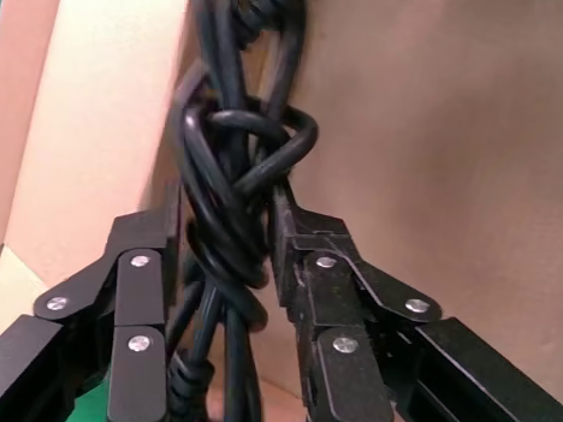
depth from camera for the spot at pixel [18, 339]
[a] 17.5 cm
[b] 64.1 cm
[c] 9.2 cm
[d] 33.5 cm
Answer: c
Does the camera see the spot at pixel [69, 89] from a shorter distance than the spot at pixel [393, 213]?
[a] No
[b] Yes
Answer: a
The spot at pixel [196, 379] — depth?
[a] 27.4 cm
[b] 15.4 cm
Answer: b
